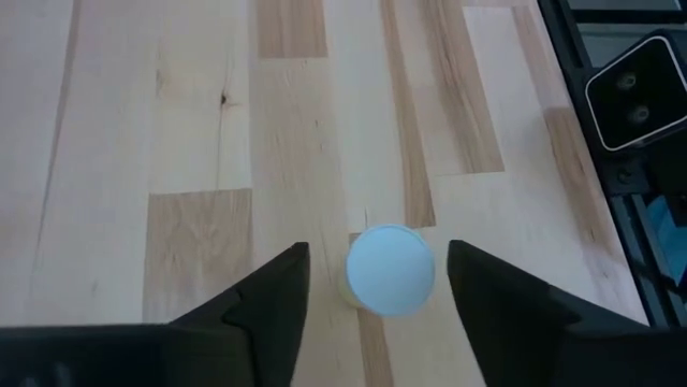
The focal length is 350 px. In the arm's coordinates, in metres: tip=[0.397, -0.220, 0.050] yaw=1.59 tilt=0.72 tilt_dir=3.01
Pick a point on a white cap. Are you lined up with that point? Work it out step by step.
White cap: at (392, 272)
Spot straight below the gripper: (378, 258)
Offset right in the picture ≈ 0.002 m
Offset up in the picture ≈ -0.006 m
Picture right, in the arm's axes = (cos(yaw), sin(yaw)) = (cos(1.59), sin(1.59)) = (-0.019, 1.000)
Picture up, in the arm's axes = (-sin(yaw), cos(yaw)) = (-1.000, -0.019)
Move = offset right × picture right + offset up × picture up = 0.002 × (-0.019, 1.000) + (-0.006) × (-1.000, -0.019) = (0.006, 0.002) m
Target = tip + move = (0.397, -0.220) + (0.006, 0.002) = (0.403, -0.218) m
Distance to move = √(0.006² + 0.002²) = 0.006 m
Lined up (within 0.02 m)? 0.006 < 0.02, so yes
